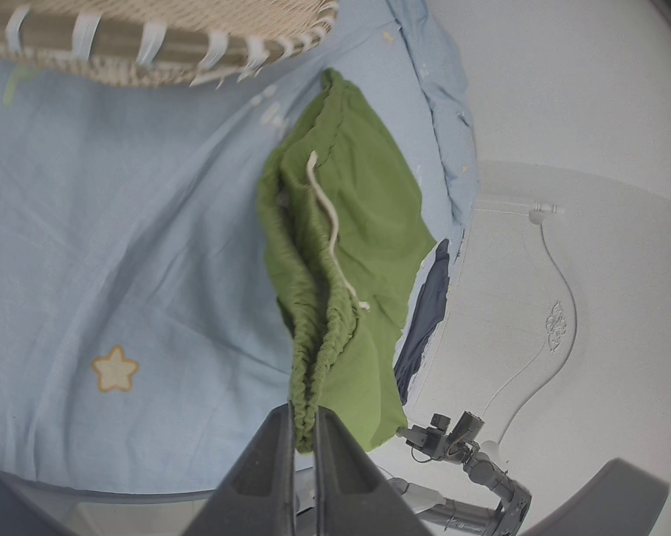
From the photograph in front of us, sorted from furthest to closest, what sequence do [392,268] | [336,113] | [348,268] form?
[392,268] → [348,268] → [336,113]

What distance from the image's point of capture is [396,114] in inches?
15.04

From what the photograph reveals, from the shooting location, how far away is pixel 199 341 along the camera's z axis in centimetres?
15.7

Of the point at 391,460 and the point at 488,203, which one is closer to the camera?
the point at 391,460

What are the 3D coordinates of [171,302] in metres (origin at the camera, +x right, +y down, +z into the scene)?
(-0.118, 0.023, 0.136)

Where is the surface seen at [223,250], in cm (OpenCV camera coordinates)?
(-8.9, -1.5, 16.6)

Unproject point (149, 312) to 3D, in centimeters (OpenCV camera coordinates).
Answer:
(-12.8, 2.9, 12.2)

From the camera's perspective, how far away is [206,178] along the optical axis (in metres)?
0.14

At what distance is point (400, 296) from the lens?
43.3 cm

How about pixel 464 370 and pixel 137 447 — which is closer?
pixel 137 447

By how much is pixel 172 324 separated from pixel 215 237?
2.93 inches

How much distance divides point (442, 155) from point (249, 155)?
2.300 feet

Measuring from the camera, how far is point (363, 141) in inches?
10.64

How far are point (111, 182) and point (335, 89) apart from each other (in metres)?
0.23

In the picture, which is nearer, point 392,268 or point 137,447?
point 137,447

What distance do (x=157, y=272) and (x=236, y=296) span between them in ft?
0.23

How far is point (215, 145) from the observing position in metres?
0.14

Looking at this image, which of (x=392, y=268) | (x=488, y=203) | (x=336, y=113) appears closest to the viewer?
(x=336, y=113)

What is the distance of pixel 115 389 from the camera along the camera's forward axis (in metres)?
0.10

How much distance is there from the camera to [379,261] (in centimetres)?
34.3

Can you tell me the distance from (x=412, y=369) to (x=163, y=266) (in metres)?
0.80

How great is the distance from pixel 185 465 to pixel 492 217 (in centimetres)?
158.8

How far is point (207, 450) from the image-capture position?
0.17 m
